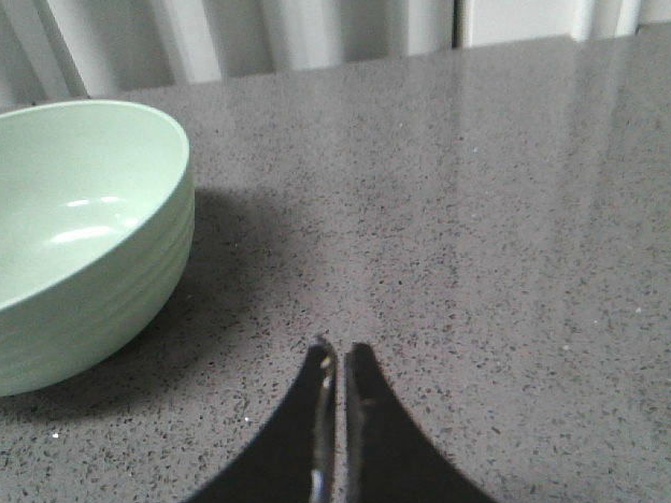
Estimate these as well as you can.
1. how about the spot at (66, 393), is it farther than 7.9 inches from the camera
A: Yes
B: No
A: Yes
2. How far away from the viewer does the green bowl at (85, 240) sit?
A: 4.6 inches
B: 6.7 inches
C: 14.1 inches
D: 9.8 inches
C: 14.1 inches
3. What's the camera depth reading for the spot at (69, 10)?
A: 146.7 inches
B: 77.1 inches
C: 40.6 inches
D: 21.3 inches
D: 21.3 inches
